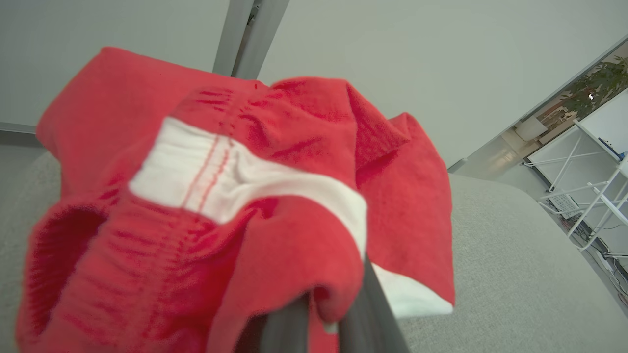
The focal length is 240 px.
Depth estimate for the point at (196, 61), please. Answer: 39.9 centimeters
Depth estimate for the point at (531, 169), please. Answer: 279.2 centimeters
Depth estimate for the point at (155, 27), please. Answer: 34.3 centimeters
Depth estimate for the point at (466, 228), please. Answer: 32.5 centimeters
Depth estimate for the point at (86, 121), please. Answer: 10.9 centimeters
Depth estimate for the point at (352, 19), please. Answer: 41.8 centimeters
